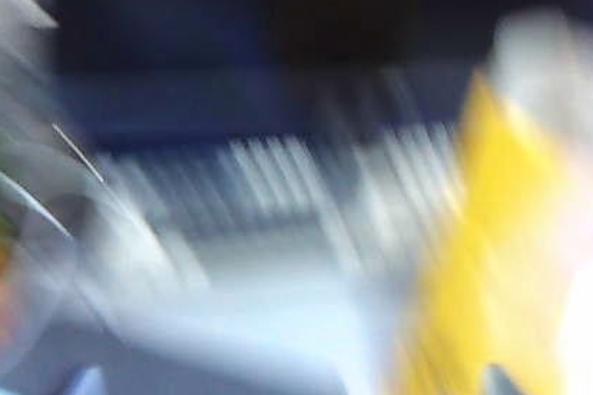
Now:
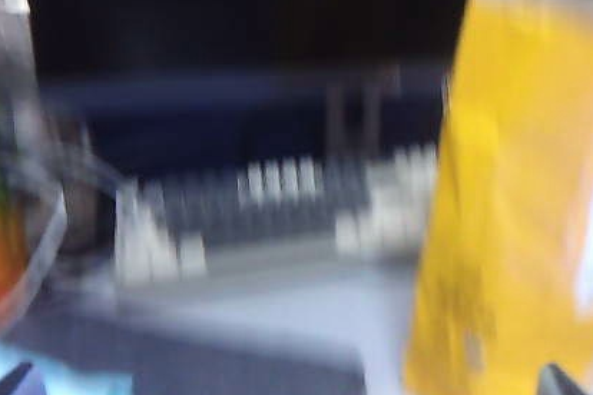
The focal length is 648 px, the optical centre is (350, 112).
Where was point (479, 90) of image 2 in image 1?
[512, 207]
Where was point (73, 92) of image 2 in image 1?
[64, 105]
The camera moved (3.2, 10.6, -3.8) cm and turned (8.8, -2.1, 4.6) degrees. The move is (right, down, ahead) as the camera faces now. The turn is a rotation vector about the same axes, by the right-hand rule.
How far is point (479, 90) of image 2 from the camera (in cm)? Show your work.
In image 1: (512, 207)
Lens distortion: small
Without the rotation = (512, 207) rotated by (-8.8, 2.1, -4.6) degrees = (555, 298)
Shift in y = 298 − 90 = 208 px
Pixels from centre = 298 − 112 = 186 px
Depth = (focal length × move down − pixels from centre × move ahead) / shift = (648 × 10.6 − 186 × (-3.8)) / 208 = (6868.8 − (-706.8)) / 208 = 7575.6 / 208 = 36.4 cm
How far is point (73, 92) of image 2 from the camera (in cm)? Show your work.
In image 1: (64, 105)
Lens distortion: small
Without the rotation = (64, 105) rotated by (-8.8, 2.1, -4.6) degrees = (93, 227)
Shift in y = 227 − 92 = 135 px
Pixels from centre = 227 − 112 = 115 px
Depth = (focal length × move down − pixels from centre × move ahead) / shift = (648 × 10.6 − 115 × (-3.8)) / 135 = (6868.8 − (-437)) / 135 = 7305.8 / 135 = 54.1 cm
